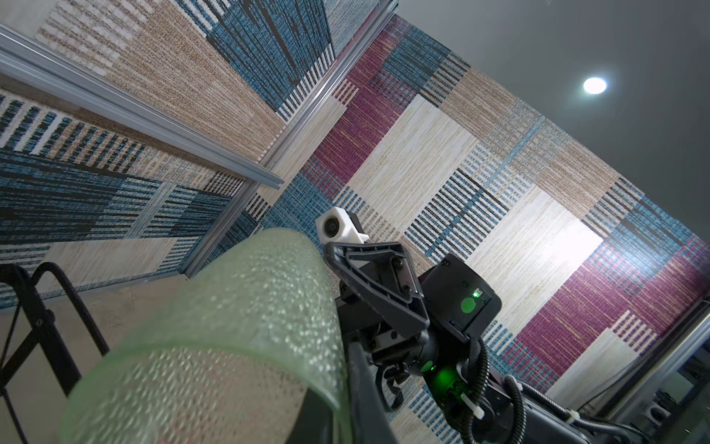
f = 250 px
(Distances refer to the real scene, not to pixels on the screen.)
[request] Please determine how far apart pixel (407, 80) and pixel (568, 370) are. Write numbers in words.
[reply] seventy-nine centimetres
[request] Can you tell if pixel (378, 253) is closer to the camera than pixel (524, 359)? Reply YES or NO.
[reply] YES
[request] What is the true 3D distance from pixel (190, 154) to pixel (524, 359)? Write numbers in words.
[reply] eighty-nine centimetres
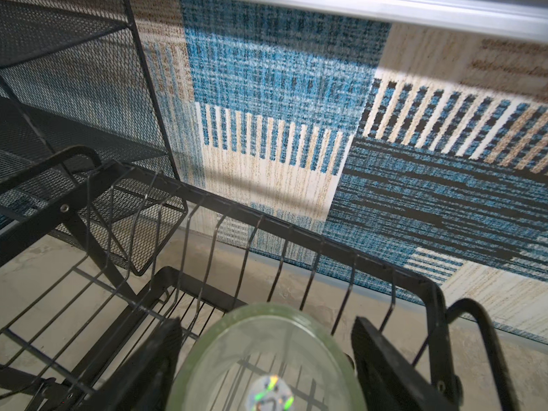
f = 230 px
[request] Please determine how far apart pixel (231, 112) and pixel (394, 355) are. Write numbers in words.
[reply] thirty centimetres
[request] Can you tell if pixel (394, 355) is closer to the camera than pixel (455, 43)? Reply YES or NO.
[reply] YES
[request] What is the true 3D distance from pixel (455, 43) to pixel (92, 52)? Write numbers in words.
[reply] forty-two centimetres
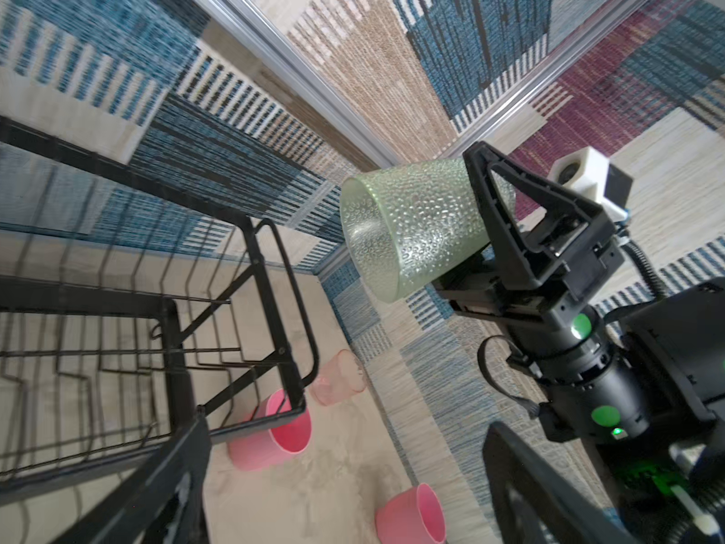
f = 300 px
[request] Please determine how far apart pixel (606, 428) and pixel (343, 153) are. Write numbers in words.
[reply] fifty-two centimetres
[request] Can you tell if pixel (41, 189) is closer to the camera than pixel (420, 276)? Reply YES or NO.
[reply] NO
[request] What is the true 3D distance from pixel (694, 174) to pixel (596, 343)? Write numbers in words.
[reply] fifty-seven centimetres
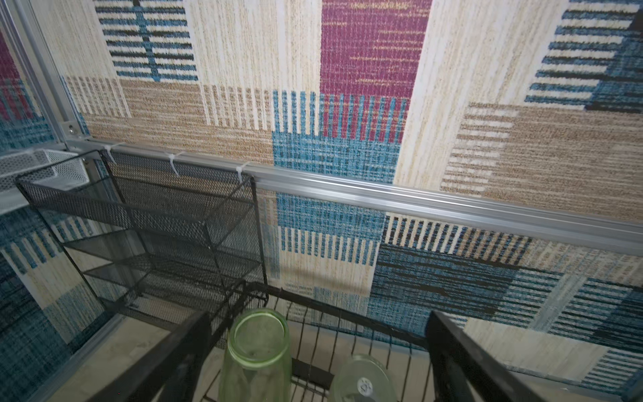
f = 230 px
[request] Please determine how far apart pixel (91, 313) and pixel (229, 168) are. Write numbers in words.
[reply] fifty-five centimetres
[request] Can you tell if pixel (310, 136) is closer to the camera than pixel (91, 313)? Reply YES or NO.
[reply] YES
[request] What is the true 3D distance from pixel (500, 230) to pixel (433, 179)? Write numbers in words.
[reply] eleven centimetres
